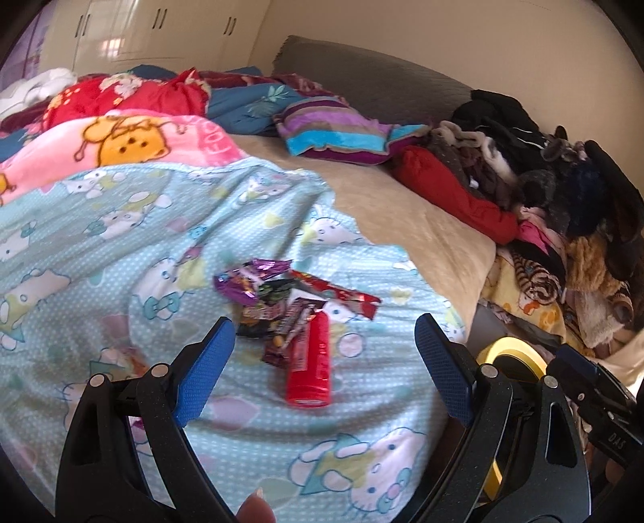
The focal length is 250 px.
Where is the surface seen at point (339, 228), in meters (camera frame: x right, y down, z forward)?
(0.028, -0.044, 0.388)

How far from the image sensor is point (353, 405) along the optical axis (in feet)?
0.609

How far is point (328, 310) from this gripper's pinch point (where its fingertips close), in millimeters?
135

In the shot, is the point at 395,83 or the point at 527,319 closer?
the point at 527,319

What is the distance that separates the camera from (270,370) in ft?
0.629

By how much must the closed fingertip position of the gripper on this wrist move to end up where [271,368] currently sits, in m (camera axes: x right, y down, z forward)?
(-0.043, 0.061, 0.063)

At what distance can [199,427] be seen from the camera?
0.418ft

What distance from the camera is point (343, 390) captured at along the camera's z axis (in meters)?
0.196

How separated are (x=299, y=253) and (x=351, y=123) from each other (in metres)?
0.556

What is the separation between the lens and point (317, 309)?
223 millimetres

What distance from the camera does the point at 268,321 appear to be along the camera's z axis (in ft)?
0.695

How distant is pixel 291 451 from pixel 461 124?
3.662 ft

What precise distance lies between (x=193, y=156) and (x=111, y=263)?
1.042 feet

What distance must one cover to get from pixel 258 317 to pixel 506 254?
910mm

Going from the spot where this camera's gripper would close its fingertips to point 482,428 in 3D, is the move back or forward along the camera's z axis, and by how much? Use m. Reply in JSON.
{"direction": "back", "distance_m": 0.086}

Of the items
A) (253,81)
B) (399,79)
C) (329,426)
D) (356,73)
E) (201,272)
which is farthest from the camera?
(356,73)

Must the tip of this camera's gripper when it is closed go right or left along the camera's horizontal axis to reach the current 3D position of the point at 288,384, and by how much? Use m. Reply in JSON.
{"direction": "left", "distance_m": 0.025}

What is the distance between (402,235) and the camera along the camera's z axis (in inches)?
18.84

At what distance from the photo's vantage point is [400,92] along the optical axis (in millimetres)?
1227

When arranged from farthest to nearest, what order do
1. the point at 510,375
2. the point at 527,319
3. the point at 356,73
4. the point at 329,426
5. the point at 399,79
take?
1. the point at 356,73
2. the point at 399,79
3. the point at 527,319
4. the point at 510,375
5. the point at 329,426

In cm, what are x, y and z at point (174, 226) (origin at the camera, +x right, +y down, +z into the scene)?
(-18.8, -3.8, 27.6)

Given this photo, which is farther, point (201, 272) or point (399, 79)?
point (399, 79)

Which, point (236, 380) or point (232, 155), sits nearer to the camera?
point (236, 380)

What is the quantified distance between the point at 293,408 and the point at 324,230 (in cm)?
25.9

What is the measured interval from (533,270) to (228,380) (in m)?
0.906

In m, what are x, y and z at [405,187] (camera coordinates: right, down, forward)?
(0.283, -0.233, 0.778)

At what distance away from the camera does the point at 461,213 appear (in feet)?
2.330
